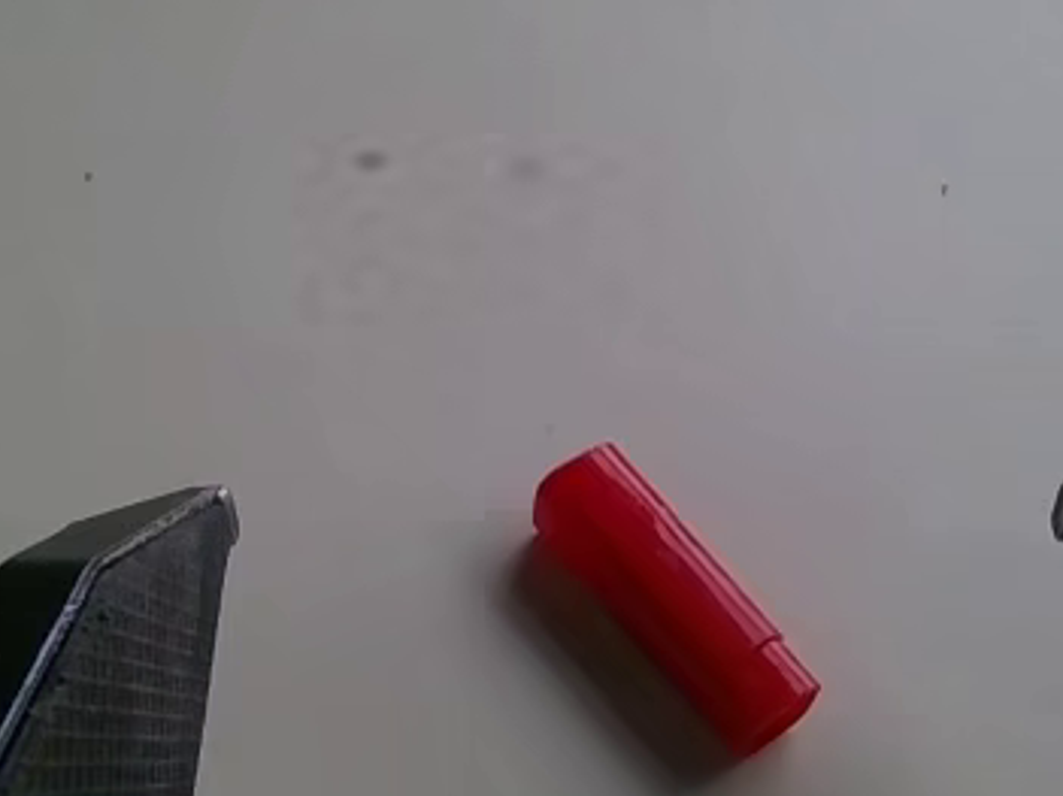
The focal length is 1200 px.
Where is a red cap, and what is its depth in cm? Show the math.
Pixel: (601, 519)
Edges: (556, 469), (785, 727)
Apparent span = √((785 - 556)² + (727 - 469)²) = 345 px
Real span ≈ 3.4 cm
Distance = focal length × real span / apparent span = 1200 × 3.4 / 345 = 11.8 cm
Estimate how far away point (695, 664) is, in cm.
11.7
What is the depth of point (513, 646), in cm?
12.8
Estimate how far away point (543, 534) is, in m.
0.129
